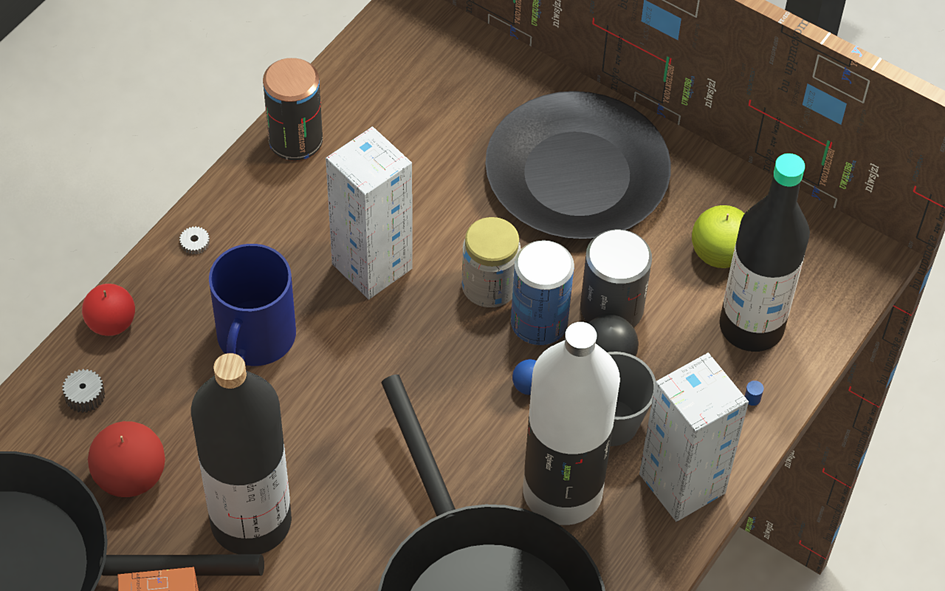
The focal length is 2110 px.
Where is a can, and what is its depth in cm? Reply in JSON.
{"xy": [616, 276], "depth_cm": 233.5}
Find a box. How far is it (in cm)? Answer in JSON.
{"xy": [692, 436], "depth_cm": 213.9}
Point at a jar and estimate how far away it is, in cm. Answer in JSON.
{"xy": [489, 261], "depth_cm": 236.2}
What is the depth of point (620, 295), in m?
2.355
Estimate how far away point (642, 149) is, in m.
2.559
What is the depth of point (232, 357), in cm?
202.8
